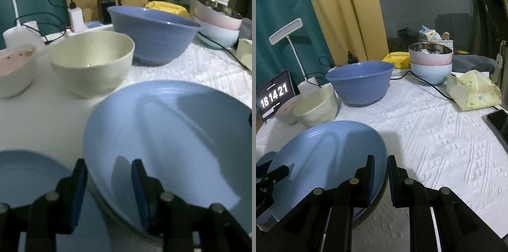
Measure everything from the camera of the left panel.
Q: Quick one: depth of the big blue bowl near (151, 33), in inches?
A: 8.4 inches.
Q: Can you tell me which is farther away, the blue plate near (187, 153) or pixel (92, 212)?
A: The more distant is the blue plate near (187, 153).
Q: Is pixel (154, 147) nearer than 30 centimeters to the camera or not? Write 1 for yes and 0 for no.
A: 1
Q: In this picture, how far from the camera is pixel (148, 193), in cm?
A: Maybe 8.6 centimeters.
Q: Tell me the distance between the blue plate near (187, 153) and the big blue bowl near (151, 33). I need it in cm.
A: Roughly 16.5 centimeters.
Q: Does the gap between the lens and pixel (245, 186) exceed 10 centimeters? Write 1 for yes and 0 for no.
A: 1
